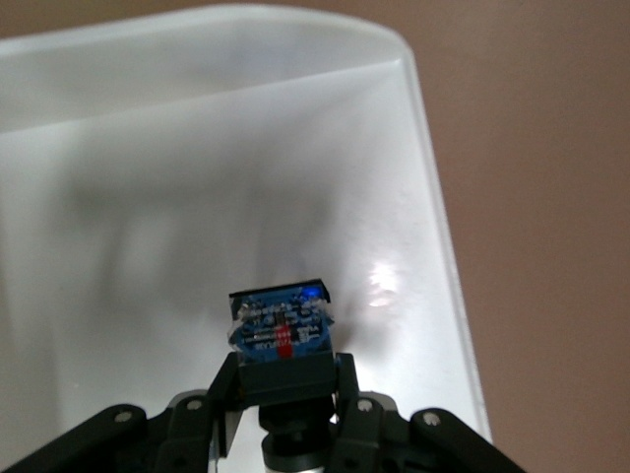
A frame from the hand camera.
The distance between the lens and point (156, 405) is 18.1 cm.
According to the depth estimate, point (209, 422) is 11.0 cm from the camera.
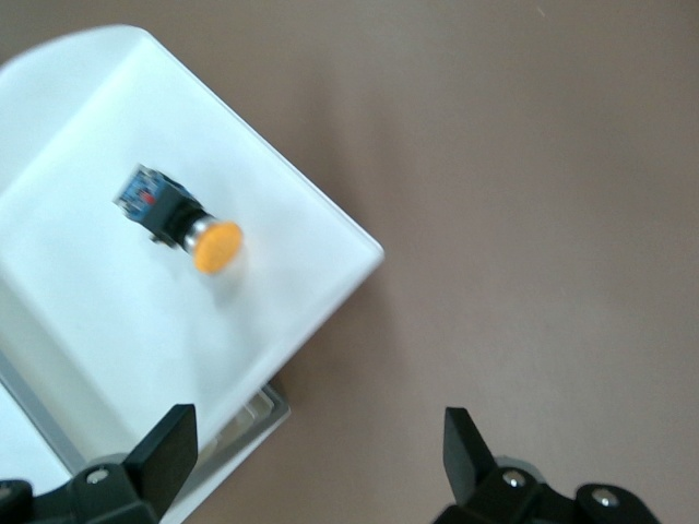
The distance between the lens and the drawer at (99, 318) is 30.4 cm.
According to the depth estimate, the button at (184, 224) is 27.2 cm from the camera.
